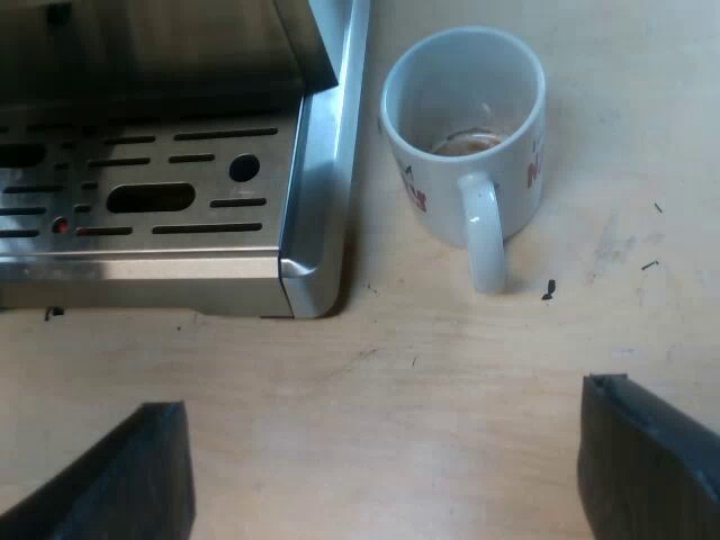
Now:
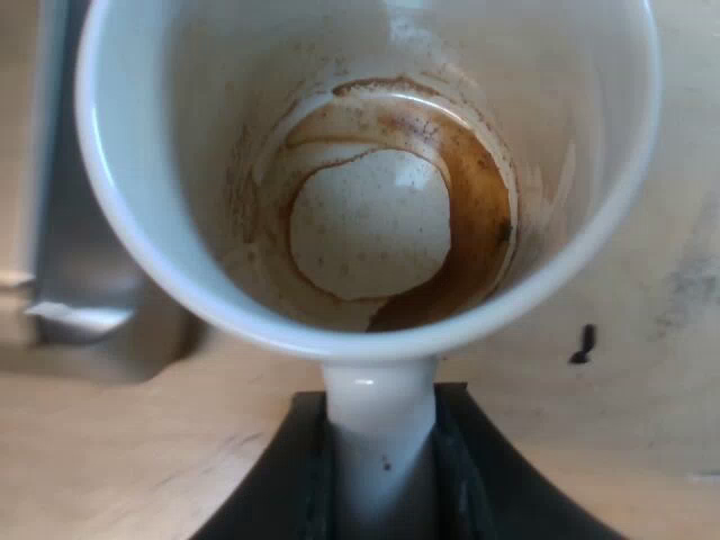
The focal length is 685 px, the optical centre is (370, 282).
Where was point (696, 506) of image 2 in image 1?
[620, 368]
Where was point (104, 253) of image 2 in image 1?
[307, 237]
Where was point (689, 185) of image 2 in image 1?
[599, 206]
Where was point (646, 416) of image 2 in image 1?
[586, 323]
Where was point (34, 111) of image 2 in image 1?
[279, 183]
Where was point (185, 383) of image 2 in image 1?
[338, 324]
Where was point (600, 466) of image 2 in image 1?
[562, 351]
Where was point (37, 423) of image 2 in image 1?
[264, 349]
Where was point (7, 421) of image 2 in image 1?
[249, 349]
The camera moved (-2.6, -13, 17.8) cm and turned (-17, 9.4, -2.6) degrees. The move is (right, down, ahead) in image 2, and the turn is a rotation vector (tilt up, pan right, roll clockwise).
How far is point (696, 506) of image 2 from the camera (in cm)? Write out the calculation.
Match in image 1: (620, 368)
Lens distortion: small
With the camera's turn undone = (620, 368) rotated by (17, -9.4, 2.6) degrees = (500, 172)
Disparity in y = 172 - 506 = -334 px
Pixels from centre = 172 - 282 = -110 px
Depth = (focal length * move down - pixels from centre * move ahead) / disparity = (685 * (-13) - (-110) * 17.8) / (-334) = (-8905 - (-1958)) / (-334) = -6947 / (-334) = 20.8 cm
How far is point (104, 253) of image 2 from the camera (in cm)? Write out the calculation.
Match in image 1: (307, 237)
Lens distortion: small
With the camera's turn undone = (307, 237) rotated by (17, -9.4, 2.6) degrees = (189, 11)
Disparity in y = 11 - 253 = -242 px
Pixels from centre = 11 - 282 = -271 px
Depth = (focal length * move down - pixels from centre * move ahead) / disparity = (685 * (-13) - (-271) * 17.8) / (-242) = (-8905 - (-4823.8)) / (-242) = -4081.2 / (-242) = 16.9 cm
